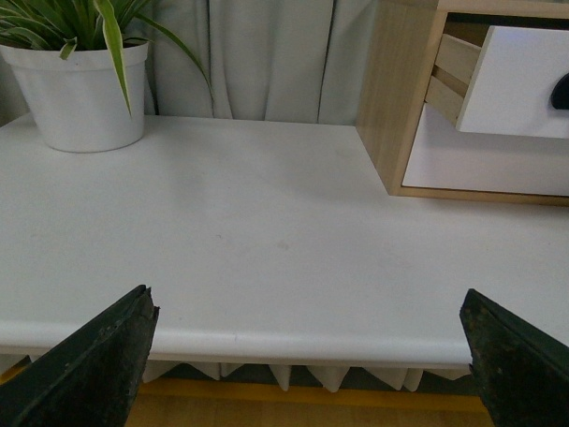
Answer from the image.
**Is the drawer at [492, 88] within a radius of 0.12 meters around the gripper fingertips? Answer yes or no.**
no

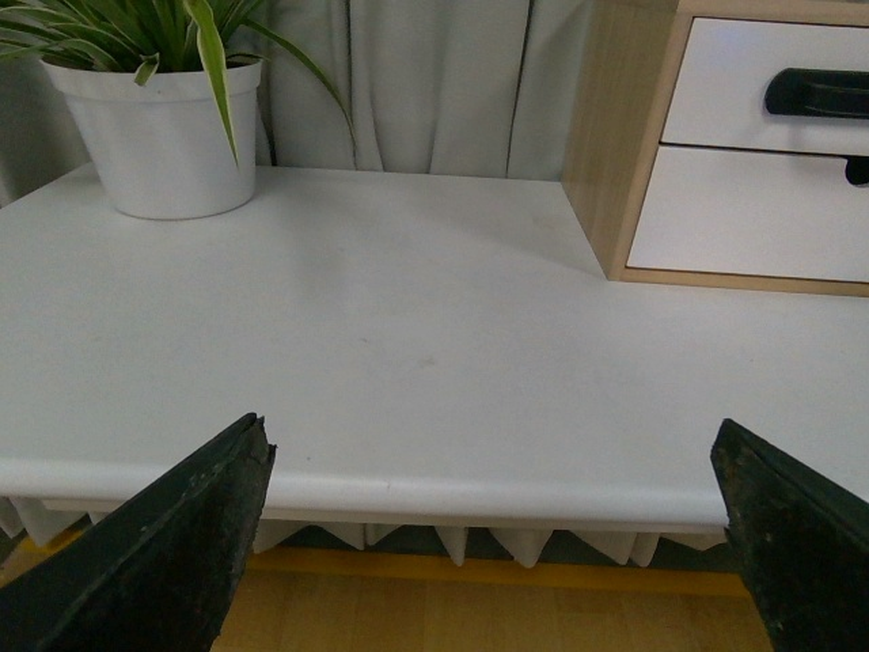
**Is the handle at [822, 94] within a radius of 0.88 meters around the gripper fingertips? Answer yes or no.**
yes

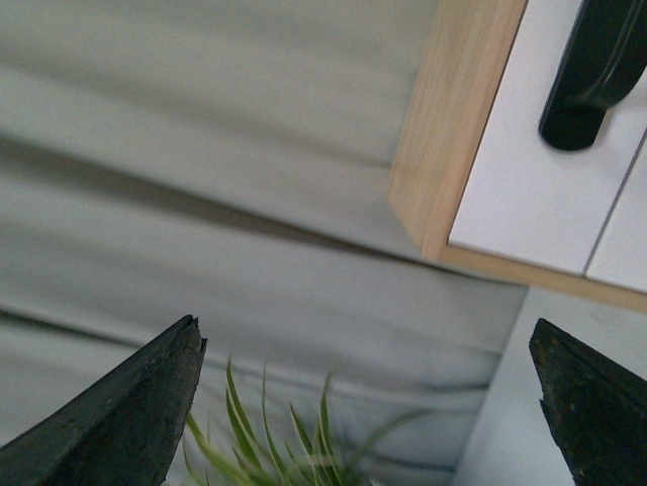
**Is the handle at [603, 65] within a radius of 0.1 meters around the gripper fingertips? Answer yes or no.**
no

